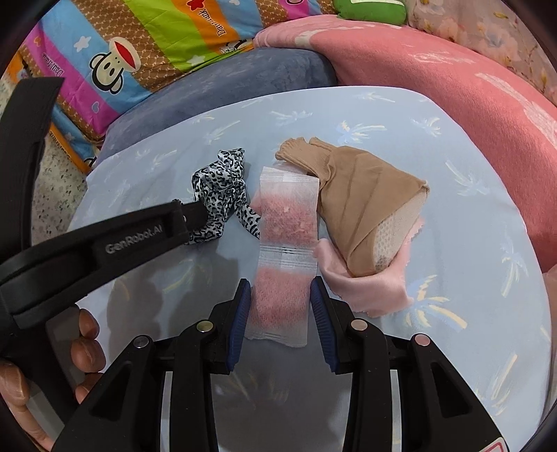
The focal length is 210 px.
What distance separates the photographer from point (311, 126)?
205 millimetres

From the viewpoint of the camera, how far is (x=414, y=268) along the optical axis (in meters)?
0.11

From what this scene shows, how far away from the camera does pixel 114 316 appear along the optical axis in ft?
0.47

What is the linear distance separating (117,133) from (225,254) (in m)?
0.58

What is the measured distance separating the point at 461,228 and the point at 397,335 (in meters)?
0.09

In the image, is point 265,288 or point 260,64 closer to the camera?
point 265,288

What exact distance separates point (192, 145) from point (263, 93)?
326 mm

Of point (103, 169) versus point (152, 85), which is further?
point (152, 85)

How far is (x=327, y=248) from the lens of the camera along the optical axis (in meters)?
0.12

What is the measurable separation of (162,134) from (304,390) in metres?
0.40

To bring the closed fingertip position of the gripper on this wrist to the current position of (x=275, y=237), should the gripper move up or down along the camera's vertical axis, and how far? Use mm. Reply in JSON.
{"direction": "up", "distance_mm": 34}

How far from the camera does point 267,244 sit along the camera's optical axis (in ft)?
0.46

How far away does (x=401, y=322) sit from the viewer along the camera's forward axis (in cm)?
10.0

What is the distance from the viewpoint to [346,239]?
4.43 inches

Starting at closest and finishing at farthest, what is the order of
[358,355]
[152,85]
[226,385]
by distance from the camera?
1. [358,355]
2. [226,385]
3. [152,85]

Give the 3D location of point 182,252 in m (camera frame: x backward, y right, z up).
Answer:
(-0.158, -0.077, -0.015)

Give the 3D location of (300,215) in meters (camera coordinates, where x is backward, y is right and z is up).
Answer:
(-0.130, 0.013, 0.011)

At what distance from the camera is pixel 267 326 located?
11.5 centimetres

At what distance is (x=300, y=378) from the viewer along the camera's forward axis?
0.320ft

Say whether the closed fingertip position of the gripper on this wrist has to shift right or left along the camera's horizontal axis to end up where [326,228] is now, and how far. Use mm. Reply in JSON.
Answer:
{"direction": "right", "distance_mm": 29}

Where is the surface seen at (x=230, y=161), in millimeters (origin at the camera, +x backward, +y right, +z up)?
(-166, -40, 59)

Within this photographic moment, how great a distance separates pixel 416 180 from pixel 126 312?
0.774 feet

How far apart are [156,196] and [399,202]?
22.6 cm

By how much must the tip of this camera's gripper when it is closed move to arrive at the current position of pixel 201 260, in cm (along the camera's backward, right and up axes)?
(-2.1, -5.9, 1.7)

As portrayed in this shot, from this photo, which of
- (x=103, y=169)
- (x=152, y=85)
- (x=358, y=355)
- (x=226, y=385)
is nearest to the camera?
(x=358, y=355)

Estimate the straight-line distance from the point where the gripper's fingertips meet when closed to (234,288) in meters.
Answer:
0.03
